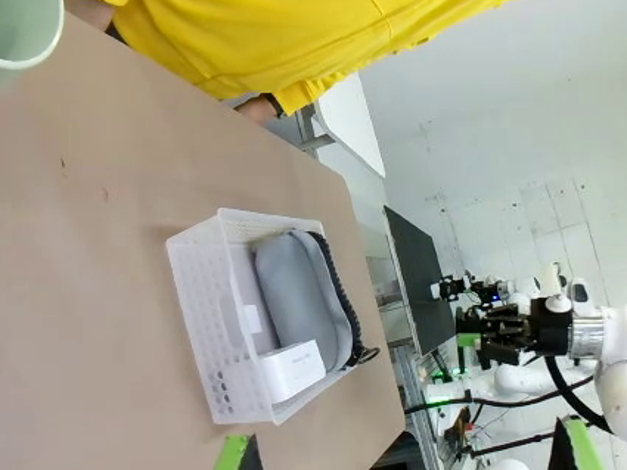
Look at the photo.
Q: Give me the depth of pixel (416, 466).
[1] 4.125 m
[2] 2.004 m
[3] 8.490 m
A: [2]
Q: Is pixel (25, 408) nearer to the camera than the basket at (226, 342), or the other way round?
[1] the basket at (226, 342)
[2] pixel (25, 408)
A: [2]
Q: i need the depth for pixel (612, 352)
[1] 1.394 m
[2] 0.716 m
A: [2]
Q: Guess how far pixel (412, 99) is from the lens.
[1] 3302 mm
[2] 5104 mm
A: [1]
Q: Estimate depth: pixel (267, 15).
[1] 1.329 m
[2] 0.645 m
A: [2]
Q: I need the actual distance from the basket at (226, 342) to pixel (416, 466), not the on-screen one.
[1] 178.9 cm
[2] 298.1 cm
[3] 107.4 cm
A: [1]
